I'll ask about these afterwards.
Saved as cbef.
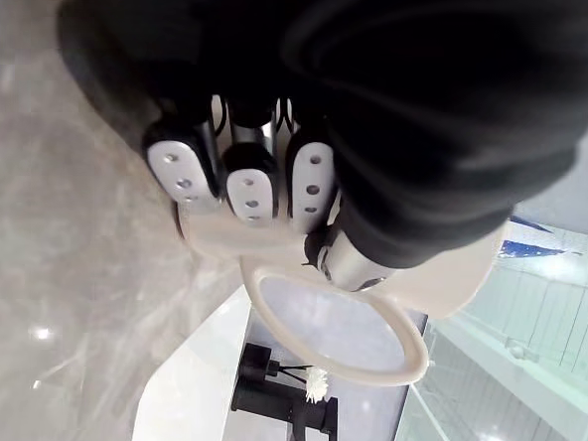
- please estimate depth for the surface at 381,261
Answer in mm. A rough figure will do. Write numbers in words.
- Eighty-six millimetres.
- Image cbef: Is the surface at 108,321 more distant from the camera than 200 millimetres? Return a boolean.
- False
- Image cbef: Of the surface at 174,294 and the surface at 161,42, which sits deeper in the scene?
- The surface at 174,294.
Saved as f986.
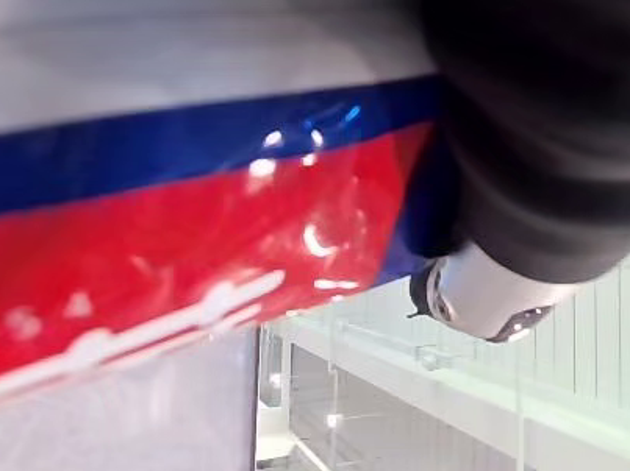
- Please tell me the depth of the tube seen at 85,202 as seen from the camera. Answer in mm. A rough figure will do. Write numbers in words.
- Eighty-five millimetres.
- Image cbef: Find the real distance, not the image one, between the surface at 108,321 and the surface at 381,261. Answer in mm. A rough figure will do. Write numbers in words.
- Ninety-four millimetres.
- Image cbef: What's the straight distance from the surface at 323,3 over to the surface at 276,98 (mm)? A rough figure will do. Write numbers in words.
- Thirty-two millimetres.
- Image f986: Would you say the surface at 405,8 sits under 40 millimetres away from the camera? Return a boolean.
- False
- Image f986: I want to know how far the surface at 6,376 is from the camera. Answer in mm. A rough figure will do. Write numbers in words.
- One hundred millimetres.
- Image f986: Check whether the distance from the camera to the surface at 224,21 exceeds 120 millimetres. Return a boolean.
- False
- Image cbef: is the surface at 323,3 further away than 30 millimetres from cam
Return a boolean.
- True
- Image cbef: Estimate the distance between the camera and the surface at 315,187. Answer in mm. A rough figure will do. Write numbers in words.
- Ninety-seven millimetres.
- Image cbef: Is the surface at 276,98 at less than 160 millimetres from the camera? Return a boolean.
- True
